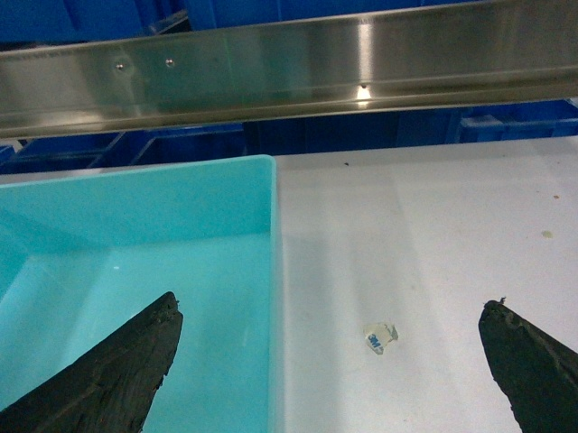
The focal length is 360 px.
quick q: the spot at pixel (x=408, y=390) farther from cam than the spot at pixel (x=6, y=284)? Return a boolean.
false
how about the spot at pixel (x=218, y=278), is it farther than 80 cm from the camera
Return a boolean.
false
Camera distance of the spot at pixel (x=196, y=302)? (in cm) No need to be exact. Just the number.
36
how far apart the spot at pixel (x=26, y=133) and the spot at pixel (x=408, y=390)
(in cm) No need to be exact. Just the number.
53
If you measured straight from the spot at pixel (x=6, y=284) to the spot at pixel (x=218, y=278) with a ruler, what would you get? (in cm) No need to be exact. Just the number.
24
